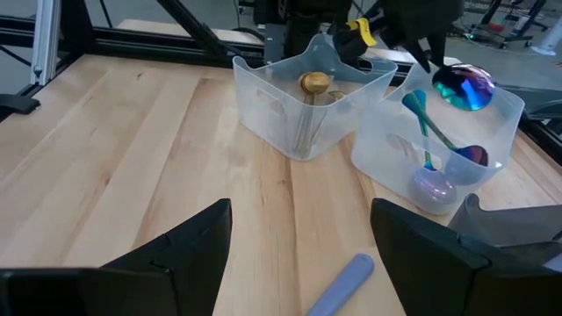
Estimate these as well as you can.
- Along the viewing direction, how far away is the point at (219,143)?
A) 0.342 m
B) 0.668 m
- A
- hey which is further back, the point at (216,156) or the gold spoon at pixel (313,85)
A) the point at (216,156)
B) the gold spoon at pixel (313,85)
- B
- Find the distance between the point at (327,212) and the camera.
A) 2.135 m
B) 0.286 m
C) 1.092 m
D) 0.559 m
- B
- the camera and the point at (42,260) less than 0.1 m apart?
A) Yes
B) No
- B
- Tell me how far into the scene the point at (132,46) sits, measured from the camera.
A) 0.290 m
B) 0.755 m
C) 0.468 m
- C
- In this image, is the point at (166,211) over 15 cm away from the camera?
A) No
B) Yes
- B
